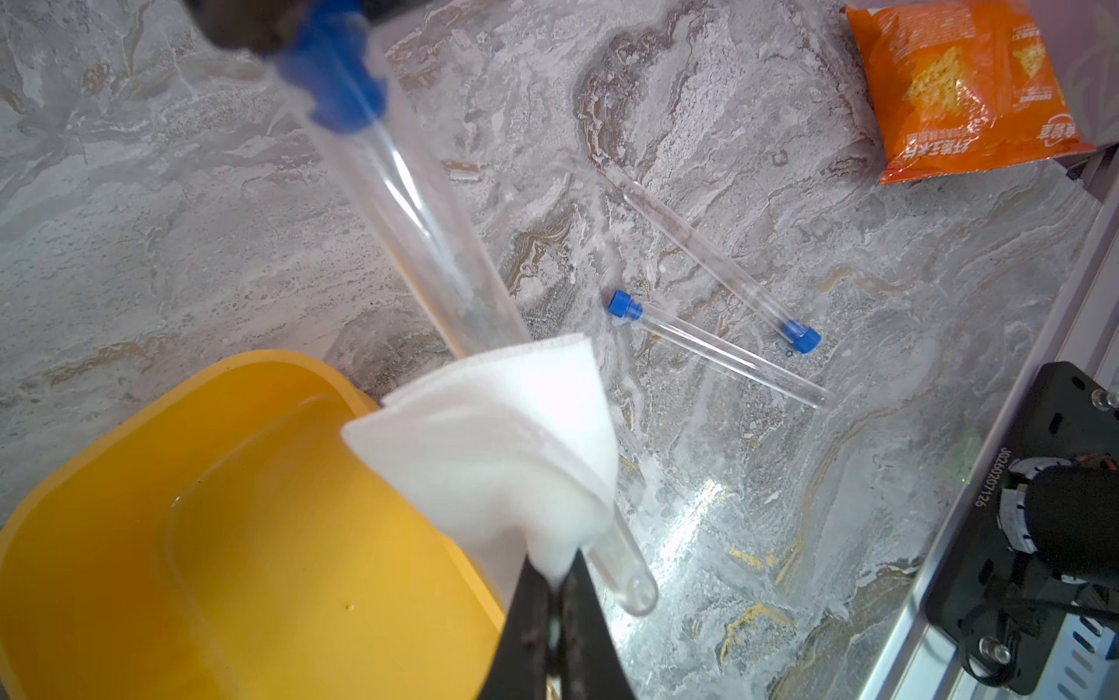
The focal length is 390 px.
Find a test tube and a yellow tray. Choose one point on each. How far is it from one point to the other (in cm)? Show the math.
Test tube: pixel (658, 322), depth ≈ 26.5 cm
Yellow tray: pixel (215, 562), depth ≈ 21.7 cm
Difference in the image plane ≈ 28.8 cm
Depth difference = 26.5 - 21.7 = 4.8 cm
Total distance = sqrt(difference in the image plane^2 + depth difference^2) = sqrt(28.8^2 + 4.8^2) = 29.2 cm
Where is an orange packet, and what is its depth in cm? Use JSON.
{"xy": [965, 91], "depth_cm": 25.9}
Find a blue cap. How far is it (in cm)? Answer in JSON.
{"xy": [627, 310], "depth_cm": 25.1}
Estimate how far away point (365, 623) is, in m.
0.220
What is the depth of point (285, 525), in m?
0.224
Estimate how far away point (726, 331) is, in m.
0.268
